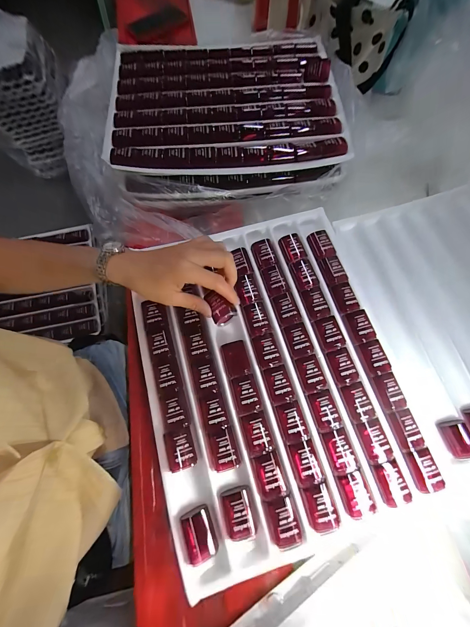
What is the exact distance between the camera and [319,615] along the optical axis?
11.62 inches

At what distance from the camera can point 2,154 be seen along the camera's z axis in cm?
123.2

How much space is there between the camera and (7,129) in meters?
1.215

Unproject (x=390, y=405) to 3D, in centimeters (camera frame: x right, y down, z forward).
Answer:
(18.4, 10.9, 31.0)

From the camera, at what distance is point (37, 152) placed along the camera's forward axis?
1311 mm

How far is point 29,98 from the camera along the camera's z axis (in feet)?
3.712

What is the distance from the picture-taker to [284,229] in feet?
1.322

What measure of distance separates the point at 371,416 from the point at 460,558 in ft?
0.674

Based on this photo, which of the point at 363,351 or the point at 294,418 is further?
the point at 363,351

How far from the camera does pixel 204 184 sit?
1.429 feet

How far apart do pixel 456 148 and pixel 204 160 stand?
1.561ft

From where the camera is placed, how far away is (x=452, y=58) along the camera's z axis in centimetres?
40.5

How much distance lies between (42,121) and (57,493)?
164.1 centimetres

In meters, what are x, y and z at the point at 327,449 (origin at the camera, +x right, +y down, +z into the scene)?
(0.103, 0.151, 0.293)

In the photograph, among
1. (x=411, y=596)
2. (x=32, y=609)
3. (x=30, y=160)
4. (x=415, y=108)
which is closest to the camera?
(x=32, y=609)

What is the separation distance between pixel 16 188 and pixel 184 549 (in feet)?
5.412

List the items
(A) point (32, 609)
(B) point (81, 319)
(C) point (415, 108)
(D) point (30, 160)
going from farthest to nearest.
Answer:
(D) point (30, 160)
(B) point (81, 319)
(C) point (415, 108)
(A) point (32, 609)

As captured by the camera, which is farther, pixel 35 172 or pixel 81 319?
pixel 35 172

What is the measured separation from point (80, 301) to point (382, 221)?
69.2 cm

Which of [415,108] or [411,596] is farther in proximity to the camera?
[415,108]

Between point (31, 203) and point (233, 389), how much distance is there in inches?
60.36

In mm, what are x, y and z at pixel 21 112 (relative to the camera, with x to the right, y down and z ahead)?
(-974, -916, 1155)

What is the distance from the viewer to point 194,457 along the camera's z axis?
28.8 centimetres
